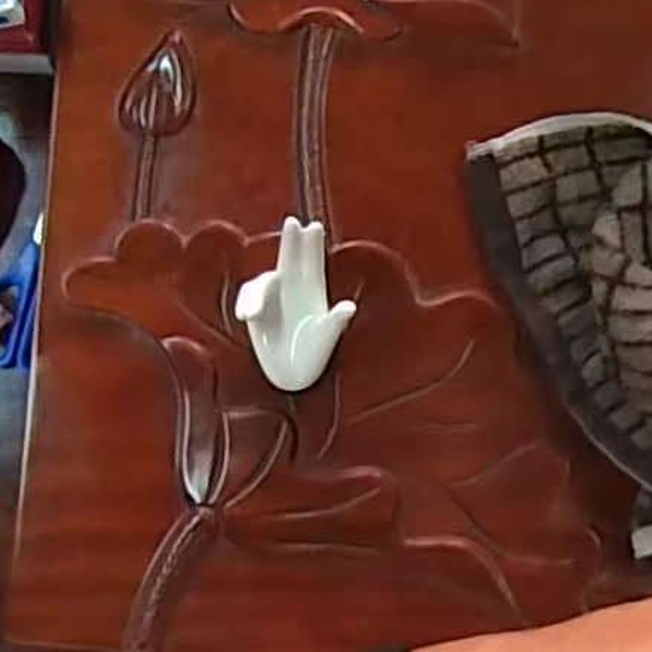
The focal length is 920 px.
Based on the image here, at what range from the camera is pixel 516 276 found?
475 millimetres

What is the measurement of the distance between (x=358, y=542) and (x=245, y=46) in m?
0.260

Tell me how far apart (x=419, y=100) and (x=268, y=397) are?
0.559 ft

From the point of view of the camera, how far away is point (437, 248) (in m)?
0.479

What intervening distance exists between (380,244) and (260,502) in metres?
0.144

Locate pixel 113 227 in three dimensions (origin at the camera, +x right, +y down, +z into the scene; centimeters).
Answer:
(-11.1, -5.0, 46.8)

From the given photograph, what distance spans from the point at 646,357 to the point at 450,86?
16.5 cm

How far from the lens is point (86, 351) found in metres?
0.462

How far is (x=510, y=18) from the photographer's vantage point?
48.9cm

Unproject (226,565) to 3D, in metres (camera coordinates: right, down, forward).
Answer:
(-0.050, 0.119, 0.453)

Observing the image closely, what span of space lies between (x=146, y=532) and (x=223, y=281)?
0.133 m

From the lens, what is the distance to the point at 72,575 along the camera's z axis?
451mm

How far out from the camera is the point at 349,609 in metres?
0.464

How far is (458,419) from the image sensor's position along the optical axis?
47.1 cm

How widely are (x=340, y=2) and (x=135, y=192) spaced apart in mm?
143

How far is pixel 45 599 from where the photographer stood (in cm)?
45.0

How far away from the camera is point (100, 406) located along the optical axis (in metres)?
0.459

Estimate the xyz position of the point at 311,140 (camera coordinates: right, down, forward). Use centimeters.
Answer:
(-0.9, -9.5, 47.7)
